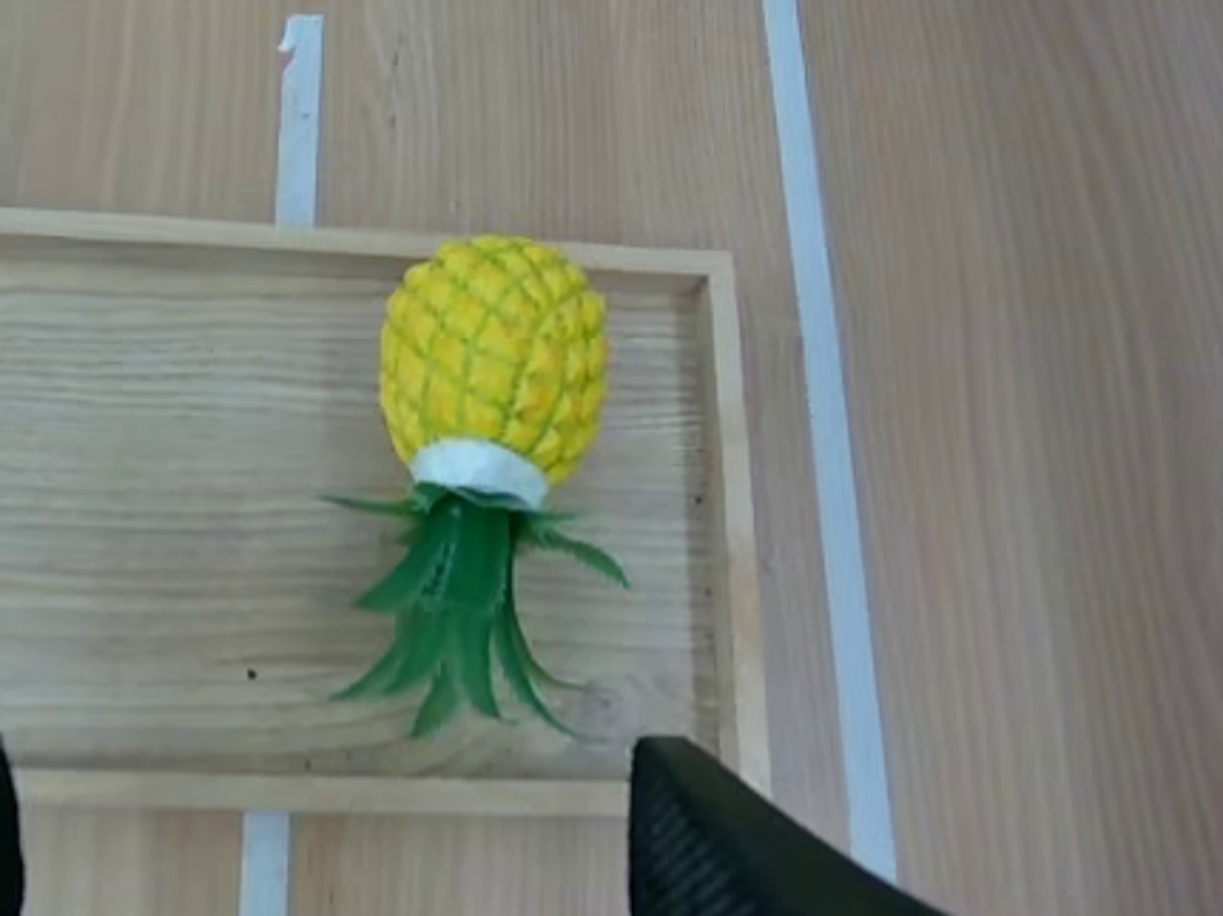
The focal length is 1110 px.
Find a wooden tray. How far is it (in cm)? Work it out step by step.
Position in the image: (63, 433)
Edge pixels: (234, 805), (251, 225)
Size in pixels = sqrt((251 - 234)^2 + (805 - 225)^2) = 580 px
True size ≈ 15.8 cm
Depth = focal length * true size / size in pixels = 1110 * 15.8 / 580 = 30.2 cm
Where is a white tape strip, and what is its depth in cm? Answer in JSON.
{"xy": [843, 539], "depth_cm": 32.6}
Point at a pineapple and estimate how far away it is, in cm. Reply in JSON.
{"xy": [493, 325], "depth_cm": 26.4}
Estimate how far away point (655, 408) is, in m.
0.324
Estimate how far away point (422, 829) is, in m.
0.292
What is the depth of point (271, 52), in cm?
35.7
